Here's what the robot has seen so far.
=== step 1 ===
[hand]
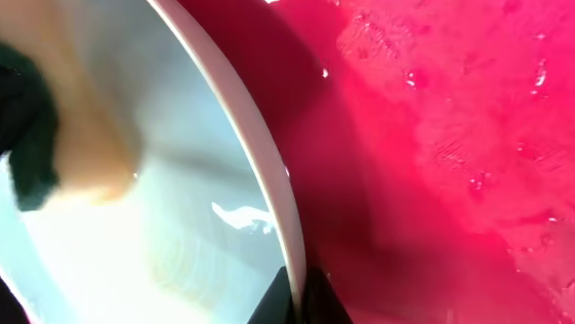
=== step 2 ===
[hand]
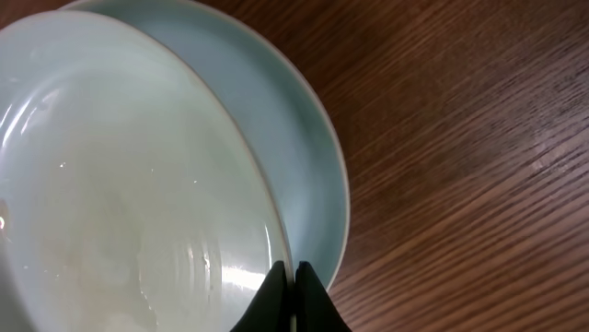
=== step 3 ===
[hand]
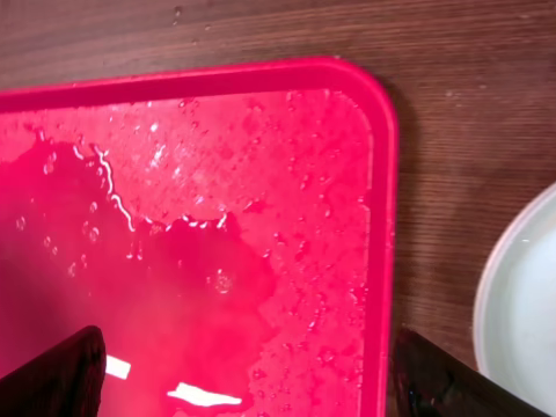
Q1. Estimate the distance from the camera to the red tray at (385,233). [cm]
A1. 22.2

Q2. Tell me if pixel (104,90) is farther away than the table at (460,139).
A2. yes

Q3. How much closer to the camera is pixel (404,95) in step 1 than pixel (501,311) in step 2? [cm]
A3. 8.5

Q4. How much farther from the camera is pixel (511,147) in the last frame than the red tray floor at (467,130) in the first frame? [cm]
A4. 14.5

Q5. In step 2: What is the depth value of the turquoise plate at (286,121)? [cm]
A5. 14.1

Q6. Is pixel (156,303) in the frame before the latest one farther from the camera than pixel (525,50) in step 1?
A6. yes

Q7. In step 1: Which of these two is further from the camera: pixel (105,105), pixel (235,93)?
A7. pixel (105,105)

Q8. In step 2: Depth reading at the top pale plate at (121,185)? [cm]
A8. 12.6

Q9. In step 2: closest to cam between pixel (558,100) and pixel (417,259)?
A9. pixel (558,100)

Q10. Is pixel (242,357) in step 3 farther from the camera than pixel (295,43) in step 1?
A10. yes

